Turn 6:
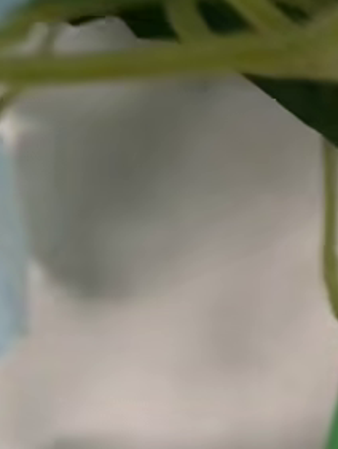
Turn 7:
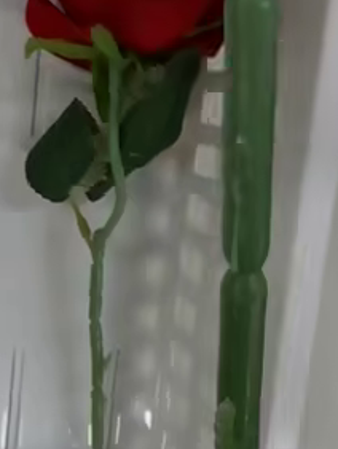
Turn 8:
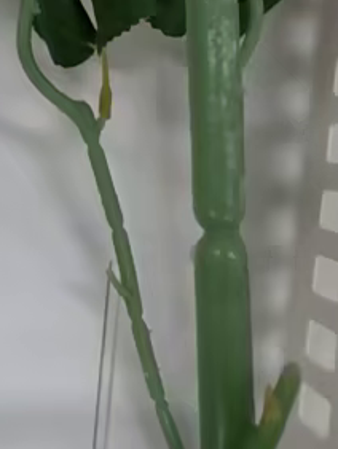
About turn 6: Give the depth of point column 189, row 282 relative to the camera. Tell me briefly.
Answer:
0.109 metres.
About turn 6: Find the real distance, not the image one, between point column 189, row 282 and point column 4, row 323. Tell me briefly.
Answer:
Roughly 0.034 metres in a straight line.
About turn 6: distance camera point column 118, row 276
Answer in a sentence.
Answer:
It's 0.110 metres away.
